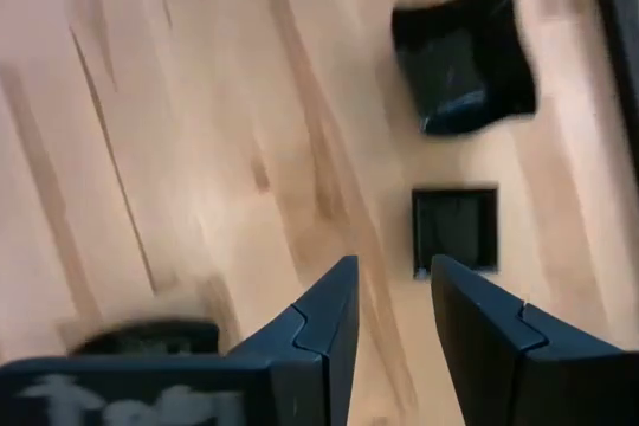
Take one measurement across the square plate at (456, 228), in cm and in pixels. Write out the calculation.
Actual size ≈ 6.0 cm
Edges: (413, 231), (497, 229)
Apparent size = √((497 - 413)² + (231 - 229)²) = 84 px
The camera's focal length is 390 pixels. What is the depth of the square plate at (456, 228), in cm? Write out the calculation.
Distance = focal length × actual size / apparent size = 390 × 6.0 / 84 = 27.9 cm
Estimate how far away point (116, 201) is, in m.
0.233
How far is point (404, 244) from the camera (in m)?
0.267
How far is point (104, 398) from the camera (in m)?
0.036
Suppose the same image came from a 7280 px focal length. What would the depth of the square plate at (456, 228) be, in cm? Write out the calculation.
Distance = focal length × actual size / apparent size = 7280 × 6.0 / 84 = 520.0 cm
